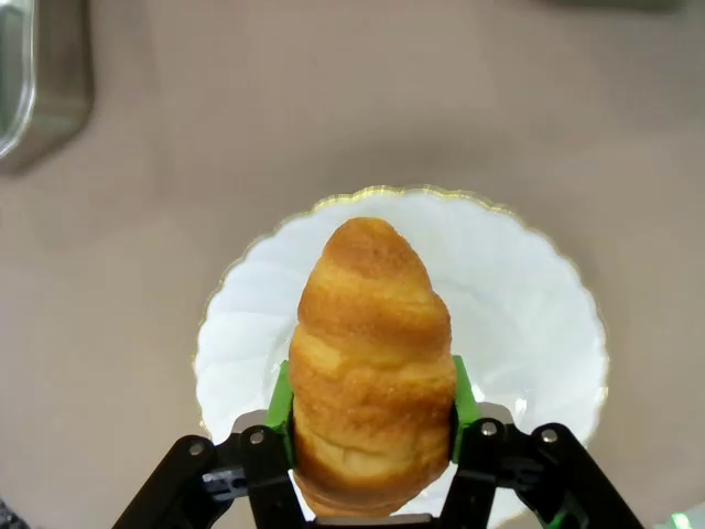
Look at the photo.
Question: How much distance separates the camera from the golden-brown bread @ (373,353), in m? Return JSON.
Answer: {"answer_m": 0.107}

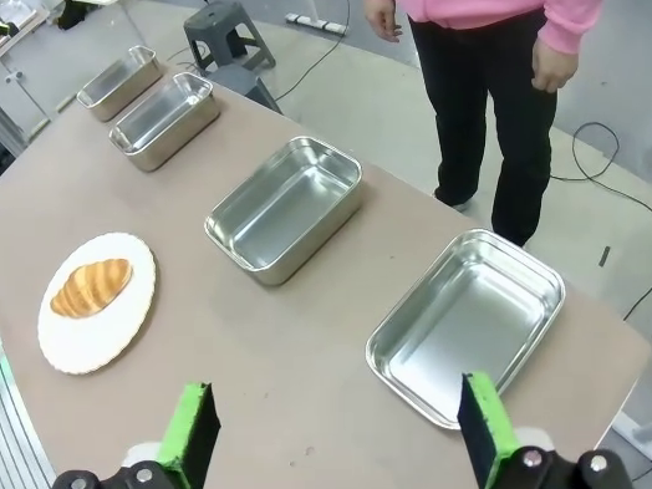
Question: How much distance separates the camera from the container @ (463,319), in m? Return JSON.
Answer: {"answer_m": 0.454}

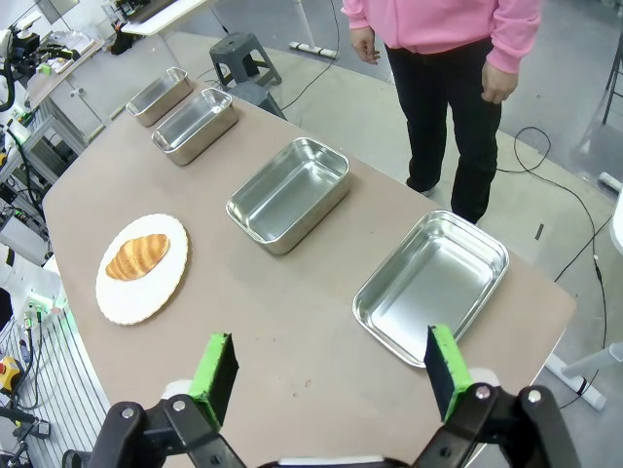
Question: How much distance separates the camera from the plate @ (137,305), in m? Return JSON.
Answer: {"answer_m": 0.547}

